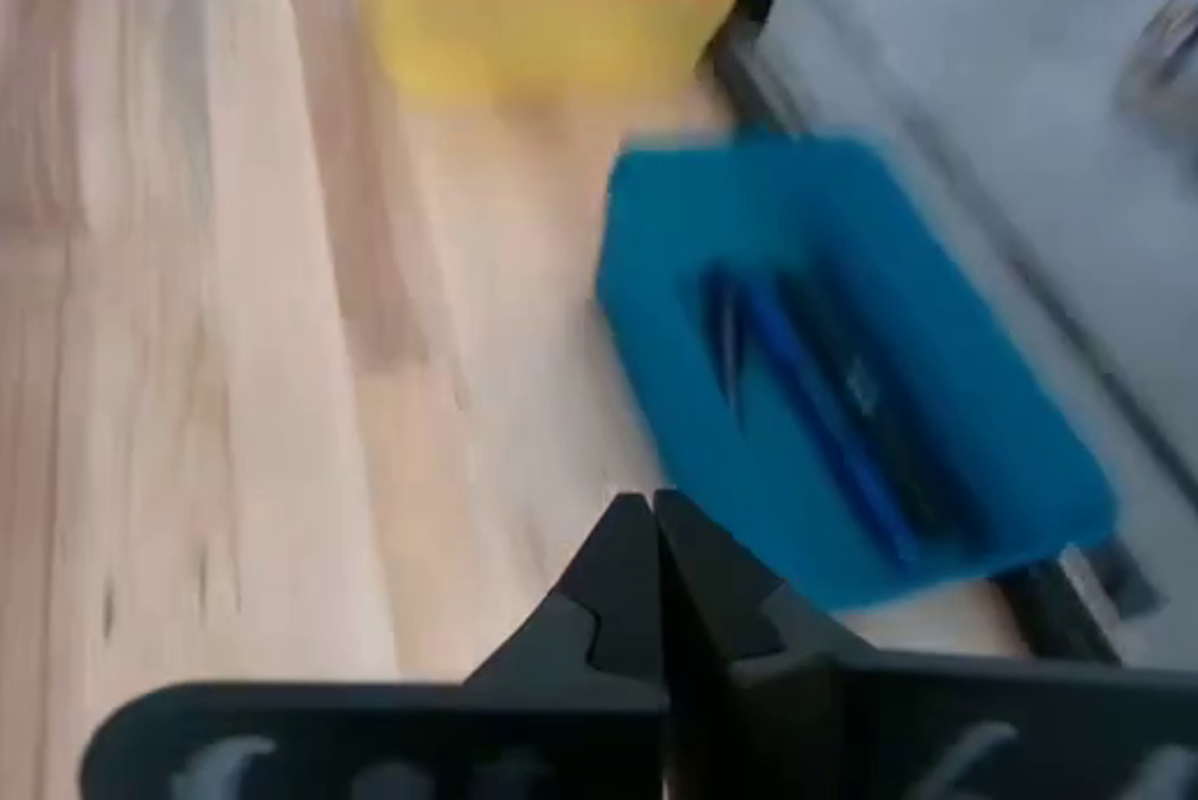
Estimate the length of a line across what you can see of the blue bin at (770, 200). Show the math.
Actual size ≈ 20.1 cm
Opposite edges: (655, 148), (959, 578)
Size in pixels = sqrt((959 - 655)^2 + (578 - 148)^2) = 527 px
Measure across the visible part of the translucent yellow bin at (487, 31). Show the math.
Actual size ≈ 17.5 cm
Opposite edges: (374, 31), (714, 31)
Size in pixels = 714 - 374 = 340 px
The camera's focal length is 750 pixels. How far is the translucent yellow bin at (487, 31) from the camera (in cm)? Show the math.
Distance = focal length * actual size / size in pixels = 750 * 17.5 / 340 = 38.6 cm
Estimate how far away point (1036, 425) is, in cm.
26.1
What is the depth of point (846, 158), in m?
0.33
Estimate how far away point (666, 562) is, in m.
0.08
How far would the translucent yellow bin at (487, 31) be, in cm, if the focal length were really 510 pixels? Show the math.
Distance = focal length * actual size / size in pixels = 510 * 17.5 / 340 = 26.2 cm
